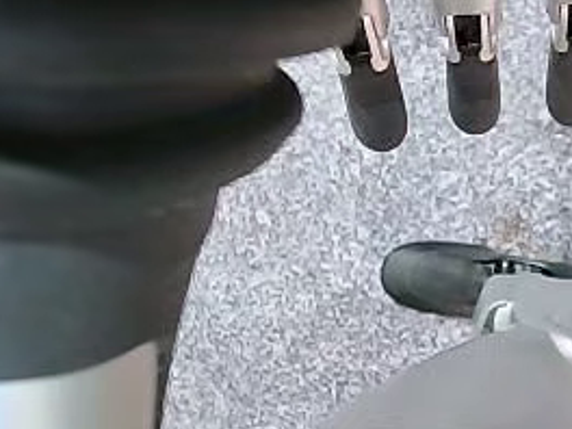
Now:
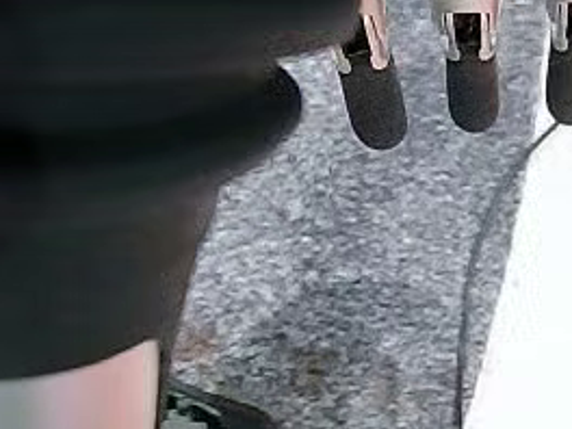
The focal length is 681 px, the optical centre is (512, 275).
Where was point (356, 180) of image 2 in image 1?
out of view
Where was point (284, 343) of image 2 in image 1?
[569, 214]
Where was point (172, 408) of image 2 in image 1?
[515, 271]
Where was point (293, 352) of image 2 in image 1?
out of view
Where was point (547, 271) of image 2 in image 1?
out of view
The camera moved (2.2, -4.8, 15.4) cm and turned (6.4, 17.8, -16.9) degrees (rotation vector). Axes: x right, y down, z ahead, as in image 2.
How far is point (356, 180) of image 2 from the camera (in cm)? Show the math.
In image 1: out of view, so can't triangulate
Estimated depth ≈ 53.2 cm
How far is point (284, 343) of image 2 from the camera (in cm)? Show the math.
In image 1: (569, 214)
Lens distortion: small
Without the rotation = (569, 214) rotated by (-6.4, -17.8, 16.9) degrees = (362, 277)
Parallax in x = 362 - 284 = 78 px
Pixels from centre = 362 - 512 = -150 px
Depth = (focal length · move right - pixels from centre · move ahead) / parallax = (681 · 2.2 - (-150) · 15.4) / 78 = (1498.2 - (-2310)) / 78 = 3808.2 / 78 = 48.8 cm
